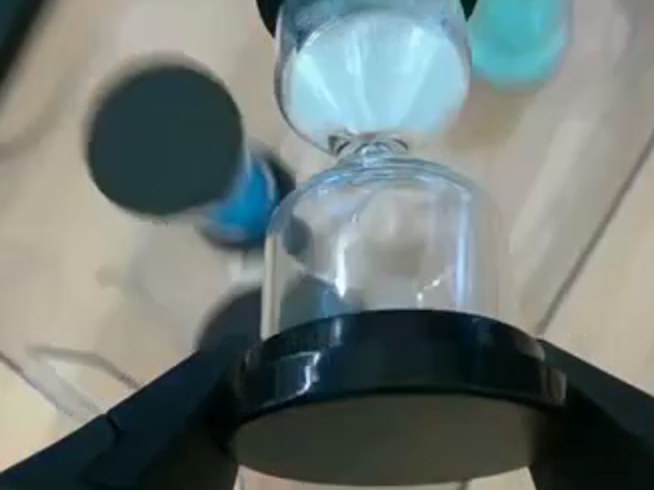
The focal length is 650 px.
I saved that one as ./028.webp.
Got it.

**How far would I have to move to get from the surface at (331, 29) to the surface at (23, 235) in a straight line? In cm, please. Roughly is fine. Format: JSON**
{"result_cm": 23}

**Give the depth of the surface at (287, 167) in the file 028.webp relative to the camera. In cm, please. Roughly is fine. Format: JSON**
{"result_cm": 28}

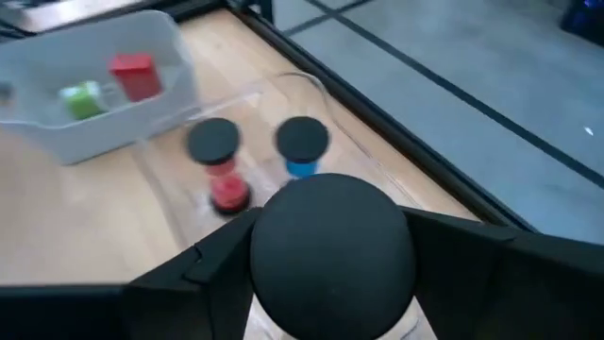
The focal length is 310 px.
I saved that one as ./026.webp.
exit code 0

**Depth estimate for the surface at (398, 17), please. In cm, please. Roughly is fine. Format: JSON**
{"result_cm": 211}

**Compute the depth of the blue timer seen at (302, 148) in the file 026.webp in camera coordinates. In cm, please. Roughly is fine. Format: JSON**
{"result_cm": 24}

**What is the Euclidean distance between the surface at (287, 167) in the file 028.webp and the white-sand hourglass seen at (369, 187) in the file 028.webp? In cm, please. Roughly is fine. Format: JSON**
{"result_cm": 19}

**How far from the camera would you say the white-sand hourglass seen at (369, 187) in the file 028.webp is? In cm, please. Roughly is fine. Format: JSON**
{"result_cm": 9}

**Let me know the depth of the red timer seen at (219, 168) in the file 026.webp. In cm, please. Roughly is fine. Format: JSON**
{"result_cm": 26}

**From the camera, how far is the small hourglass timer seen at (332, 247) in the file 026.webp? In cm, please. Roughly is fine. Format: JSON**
{"result_cm": 8}

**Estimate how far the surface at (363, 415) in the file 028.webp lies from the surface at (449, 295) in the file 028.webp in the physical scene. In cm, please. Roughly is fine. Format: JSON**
{"result_cm": 2}

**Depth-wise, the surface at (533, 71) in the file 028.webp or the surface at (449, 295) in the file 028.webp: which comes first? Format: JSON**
{"result": "surface at (449, 295) in the file 028.webp"}

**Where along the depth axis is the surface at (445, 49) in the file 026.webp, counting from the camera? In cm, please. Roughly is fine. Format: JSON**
{"result_cm": 191}

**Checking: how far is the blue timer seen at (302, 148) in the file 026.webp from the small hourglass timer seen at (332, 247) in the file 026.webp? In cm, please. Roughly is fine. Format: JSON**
{"result_cm": 16}

